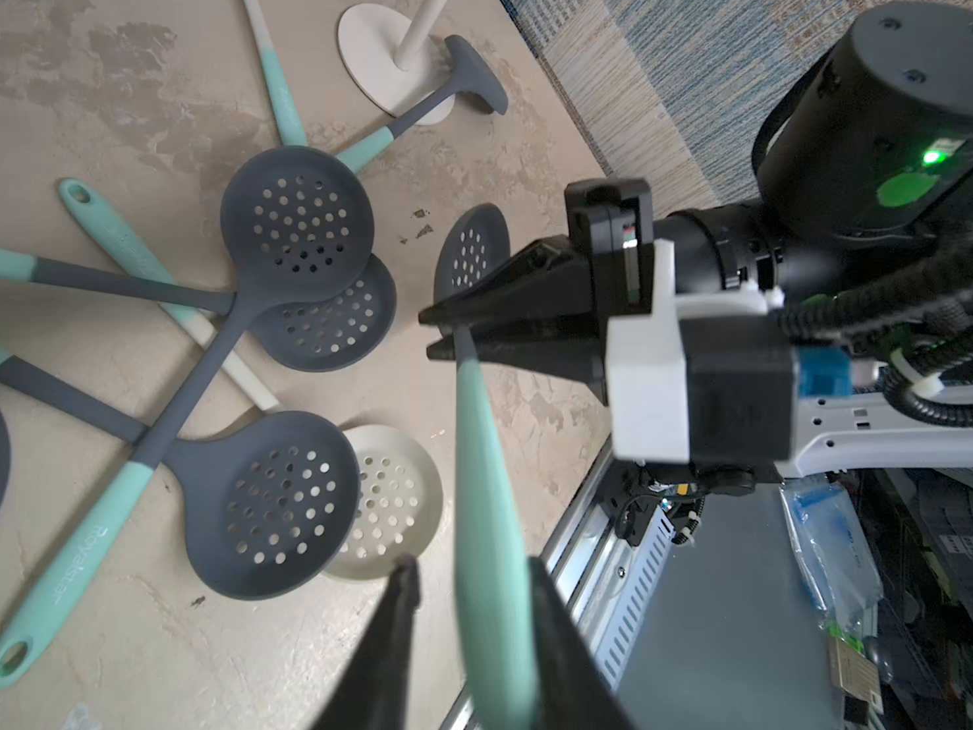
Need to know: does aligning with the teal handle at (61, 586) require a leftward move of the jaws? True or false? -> true
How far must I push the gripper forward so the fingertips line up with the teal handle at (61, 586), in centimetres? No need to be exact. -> 8 cm
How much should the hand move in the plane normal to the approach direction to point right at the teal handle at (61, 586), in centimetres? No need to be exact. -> left 20 cm, down 12 cm
